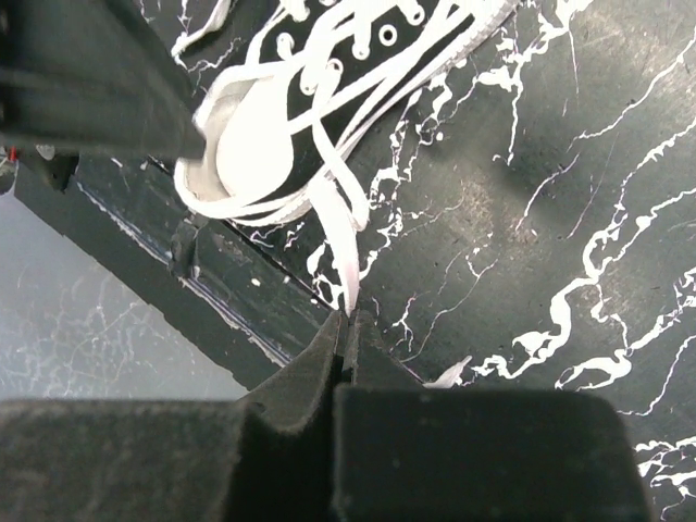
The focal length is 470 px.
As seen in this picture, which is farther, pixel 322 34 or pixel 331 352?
pixel 322 34

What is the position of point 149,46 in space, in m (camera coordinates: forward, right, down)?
(0.267, -0.109, -0.119)

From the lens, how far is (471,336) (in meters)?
0.31

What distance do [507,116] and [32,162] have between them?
0.40 metres

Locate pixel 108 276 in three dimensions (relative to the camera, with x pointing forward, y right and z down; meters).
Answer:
(0.440, -0.218, 0.015)

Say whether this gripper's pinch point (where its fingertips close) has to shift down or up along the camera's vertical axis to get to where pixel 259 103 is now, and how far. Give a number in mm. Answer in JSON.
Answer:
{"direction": "up", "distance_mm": 101}

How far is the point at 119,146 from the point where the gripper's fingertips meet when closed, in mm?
124

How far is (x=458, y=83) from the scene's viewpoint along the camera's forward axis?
0.27 meters

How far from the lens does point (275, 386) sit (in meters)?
0.09

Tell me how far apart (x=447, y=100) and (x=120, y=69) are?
0.17 metres

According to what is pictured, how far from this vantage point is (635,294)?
262 mm

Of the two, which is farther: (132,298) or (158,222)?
(132,298)

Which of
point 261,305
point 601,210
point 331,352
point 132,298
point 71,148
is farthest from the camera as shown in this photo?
point 132,298

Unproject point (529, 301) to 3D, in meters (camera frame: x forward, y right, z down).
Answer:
(0.289, 0.114, 0.026)

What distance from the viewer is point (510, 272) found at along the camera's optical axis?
288 millimetres

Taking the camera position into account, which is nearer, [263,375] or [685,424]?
[685,424]

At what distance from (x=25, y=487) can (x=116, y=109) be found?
190 millimetres

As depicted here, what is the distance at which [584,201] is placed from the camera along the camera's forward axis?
258mm

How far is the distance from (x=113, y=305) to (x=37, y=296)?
109 millimetres

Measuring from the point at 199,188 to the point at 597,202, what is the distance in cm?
21.8

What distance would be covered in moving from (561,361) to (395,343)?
0.369 feet

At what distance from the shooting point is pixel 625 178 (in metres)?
0.25

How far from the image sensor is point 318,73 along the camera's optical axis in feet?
0.82

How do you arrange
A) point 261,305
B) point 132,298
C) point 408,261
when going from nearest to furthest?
1. point 408,261
2. point 261,305
3. point 132,298

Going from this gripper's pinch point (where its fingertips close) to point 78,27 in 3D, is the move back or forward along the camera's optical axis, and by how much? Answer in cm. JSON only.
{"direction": "forward", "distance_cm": 2.2}

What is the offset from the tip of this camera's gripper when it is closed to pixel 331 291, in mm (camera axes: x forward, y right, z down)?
(197, -12, 4)

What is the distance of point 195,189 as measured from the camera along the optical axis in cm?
25.4
